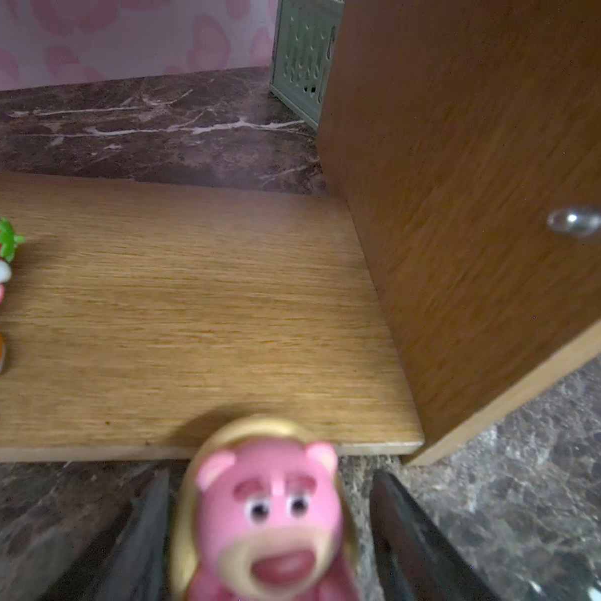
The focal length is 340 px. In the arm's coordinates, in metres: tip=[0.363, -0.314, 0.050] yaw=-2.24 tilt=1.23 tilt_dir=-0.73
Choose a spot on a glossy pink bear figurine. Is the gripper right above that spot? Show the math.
Glossy pink bear figurine: pixel (269, 526)
Where the gripper would land: (271, 489)
Gap right in the image ≈ -0.004 m
Gap up in the image ≈ -0.012 m
Image right, in the arm's axes = (cos(yaw), sin(yaw)) = (cos(-2.24), sin(-2.24)) = (-0.620, -0.784)
Image up, in the arm's axes = (-sin(yaw), cos(yaw)) = (0.784, -0.620)
Move = gap right × image right + gap up × image up = -0.004 × (-0.620, -0.784) + (-0.012) × (0.784, -0.620) = (-0.007, 0.011) m
Target = tip + move = (0.363, -0.314) + (-0.007, 0.011) = (0.356, -0.303) m
Length of the move = √((-0.007)² + 0.011²) = 0.013 m
Lined up (within 0.02 m)? 0.013 < 0.02, so yes
